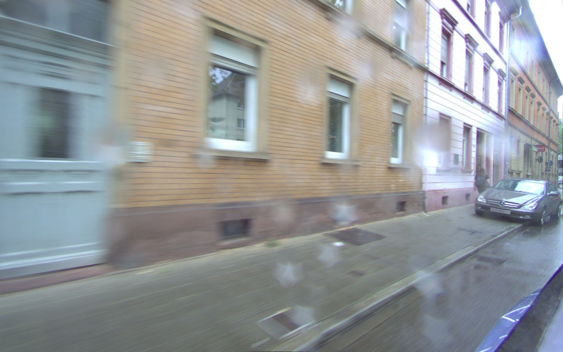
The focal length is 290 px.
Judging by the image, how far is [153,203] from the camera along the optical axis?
398 centimetres

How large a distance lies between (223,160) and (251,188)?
0.73 m

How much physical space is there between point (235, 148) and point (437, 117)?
8.57 meters

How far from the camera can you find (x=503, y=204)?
9.40m

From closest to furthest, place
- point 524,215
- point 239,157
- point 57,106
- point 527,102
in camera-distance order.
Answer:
point 57,106
point 239,157
point 524,215
point 527,102

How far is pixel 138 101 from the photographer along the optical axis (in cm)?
385

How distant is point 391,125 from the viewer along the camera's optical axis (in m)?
8.27

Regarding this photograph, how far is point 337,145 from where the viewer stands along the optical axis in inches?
297

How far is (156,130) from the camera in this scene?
3999 mm

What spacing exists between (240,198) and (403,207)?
6.06m

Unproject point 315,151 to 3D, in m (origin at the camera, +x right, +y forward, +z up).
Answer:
(0.82, 6.21, 0.44)

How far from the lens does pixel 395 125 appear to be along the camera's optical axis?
30.9 feet

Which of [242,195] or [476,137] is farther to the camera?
[476,137]

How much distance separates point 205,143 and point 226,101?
1150 millimetres

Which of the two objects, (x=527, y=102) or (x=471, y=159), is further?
(x=527, y=102)

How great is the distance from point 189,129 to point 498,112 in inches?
721

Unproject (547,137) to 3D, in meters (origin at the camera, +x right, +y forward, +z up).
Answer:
(27.10, 29.30, 3.38)

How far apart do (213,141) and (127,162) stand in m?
1.44

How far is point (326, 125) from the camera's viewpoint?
640 centimetres

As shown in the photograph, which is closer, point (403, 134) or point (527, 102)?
point (403, 134)

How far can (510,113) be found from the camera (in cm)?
1765

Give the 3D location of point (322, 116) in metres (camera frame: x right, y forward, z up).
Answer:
(0.97, 6.30, 1.16)

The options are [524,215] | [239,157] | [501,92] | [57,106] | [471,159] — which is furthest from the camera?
[501,92]
